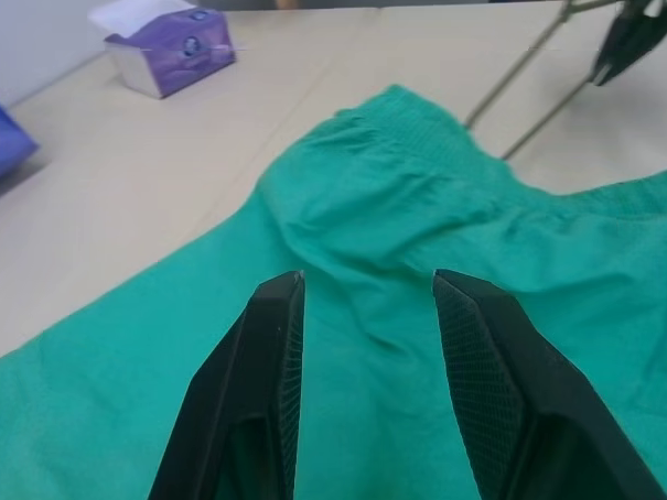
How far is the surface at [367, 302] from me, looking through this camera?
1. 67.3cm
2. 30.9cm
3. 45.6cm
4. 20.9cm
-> 4
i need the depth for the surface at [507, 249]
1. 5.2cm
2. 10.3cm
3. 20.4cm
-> 3
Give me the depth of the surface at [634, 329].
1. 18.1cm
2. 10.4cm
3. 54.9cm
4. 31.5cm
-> 1
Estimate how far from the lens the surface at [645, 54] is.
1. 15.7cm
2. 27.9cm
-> 2
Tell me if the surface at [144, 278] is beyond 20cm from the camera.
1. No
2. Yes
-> 2
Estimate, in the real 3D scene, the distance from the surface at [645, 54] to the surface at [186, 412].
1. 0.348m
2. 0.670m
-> 1
